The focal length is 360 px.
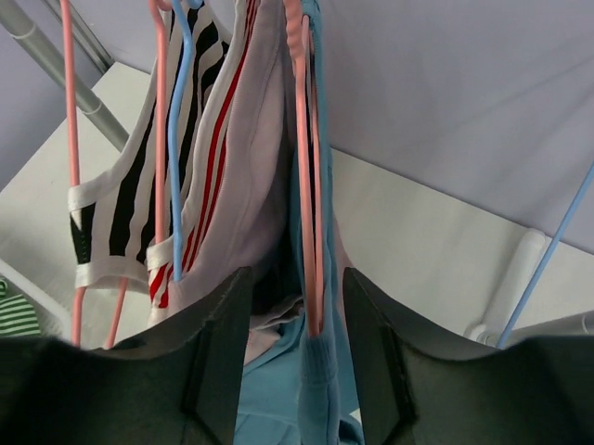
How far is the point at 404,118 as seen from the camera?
484mm

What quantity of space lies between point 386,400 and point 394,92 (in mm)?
437

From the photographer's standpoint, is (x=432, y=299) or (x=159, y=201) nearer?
(x=159, y=201)

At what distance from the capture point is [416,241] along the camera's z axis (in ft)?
1.861

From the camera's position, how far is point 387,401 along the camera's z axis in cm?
7.6

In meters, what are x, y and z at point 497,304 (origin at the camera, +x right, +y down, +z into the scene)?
(0.279, 0.111, 0.510)

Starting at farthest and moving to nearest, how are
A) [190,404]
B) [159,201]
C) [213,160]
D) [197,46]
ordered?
[197,46] > [213,160] > [159,201] > [190,404]

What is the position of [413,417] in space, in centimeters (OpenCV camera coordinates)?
(2.0, 3.3, 6.2)

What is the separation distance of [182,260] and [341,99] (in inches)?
16.16

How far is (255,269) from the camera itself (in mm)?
269

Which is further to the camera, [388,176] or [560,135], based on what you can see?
[388,176]

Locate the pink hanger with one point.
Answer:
[305,185]

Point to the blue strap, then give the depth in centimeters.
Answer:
[174,148], 15.6 centimeters

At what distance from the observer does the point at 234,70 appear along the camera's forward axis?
0.264 metres

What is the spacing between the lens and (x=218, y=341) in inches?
3.52

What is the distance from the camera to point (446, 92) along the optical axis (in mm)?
411

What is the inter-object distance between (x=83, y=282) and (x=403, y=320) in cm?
18.4

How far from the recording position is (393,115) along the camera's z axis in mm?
490

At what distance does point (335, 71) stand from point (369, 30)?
0.287ft

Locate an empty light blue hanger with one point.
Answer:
[548,255]
